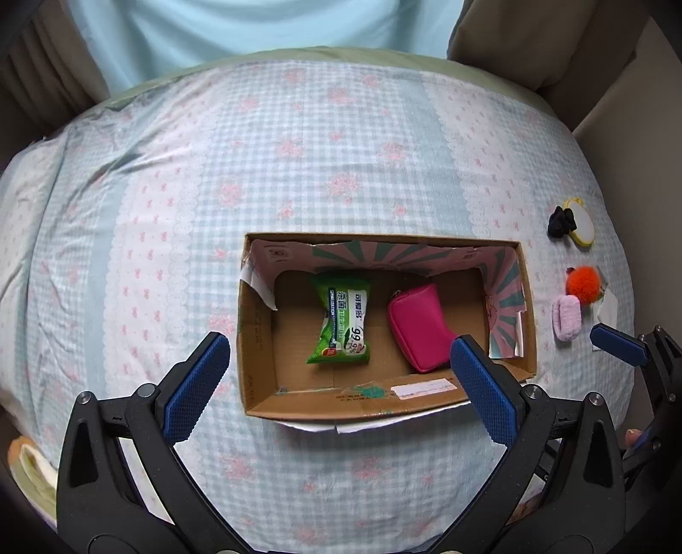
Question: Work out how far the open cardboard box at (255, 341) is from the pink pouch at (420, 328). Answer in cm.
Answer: ~18.2 centimeters

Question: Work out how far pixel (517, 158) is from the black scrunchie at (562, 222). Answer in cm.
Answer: ~16.7 centimeters

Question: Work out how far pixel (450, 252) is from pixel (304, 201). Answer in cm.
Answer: ~21.1 centimeters

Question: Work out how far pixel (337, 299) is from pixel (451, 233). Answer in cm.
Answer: ~20.9 centimeters

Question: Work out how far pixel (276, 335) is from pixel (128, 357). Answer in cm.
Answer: ~25.1 centimeters

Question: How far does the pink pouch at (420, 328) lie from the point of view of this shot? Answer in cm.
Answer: ~28.7 centimeters

